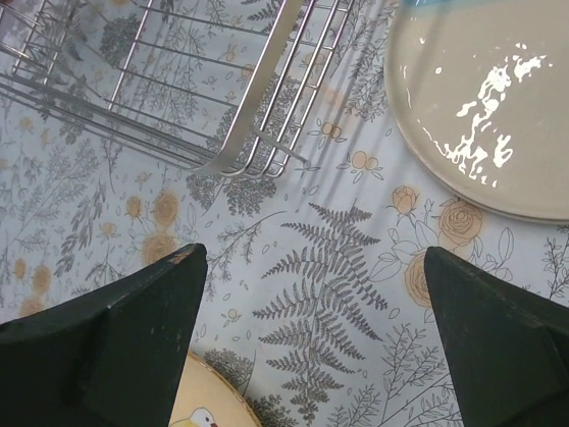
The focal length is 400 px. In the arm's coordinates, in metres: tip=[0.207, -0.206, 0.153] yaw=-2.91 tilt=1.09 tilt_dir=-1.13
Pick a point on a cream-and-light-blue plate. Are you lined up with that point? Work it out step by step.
Cream-and-light-blue plate: at (530, 101)
Where the gripper would land if lowered vertically: (390, 265)
Error right in the image: about 0.092 m
Error up in the image: about 0.095 m
Image right, in the arm's axes = (cos(yaw), sin(yaw)) = (cos(-2.91), sin(-2.91)) = (-0.973, -0.230)
Image up, in the arm's axes = (-sin(yaw), cos(yaw)) = (0.230, -0.973)
Move = error right * image right + error up * image up = 0.092 * (-0.973, -0.230) + 0.095 * (0.230, -0.973) = (-0.068, -0.114) m
Target = tip + move = (0.207, -0.206) + (-0.068, -0.114) = (0.139, -0.320) m
Distance to move = sqrt((-0.068)^2 + (-0.114)^2) = 0.133 m
Lined up (within 0.02 m)? 0.133 >= 0.02, so no
